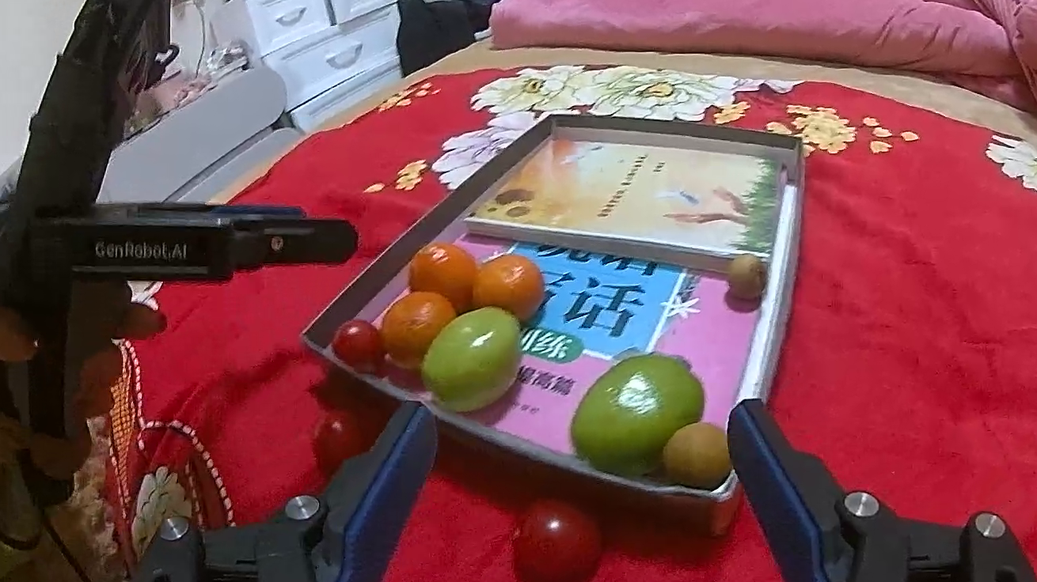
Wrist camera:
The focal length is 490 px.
If the robot picked up the small brown fruit at x=698, y=458, it would carry it to the green fruit at x=473, y=358 by moving it to the left in the frame.
Vertical direction in the photo, the small brown fruit at x=698, y=458 to the green fruit at x=473, y=358: up.
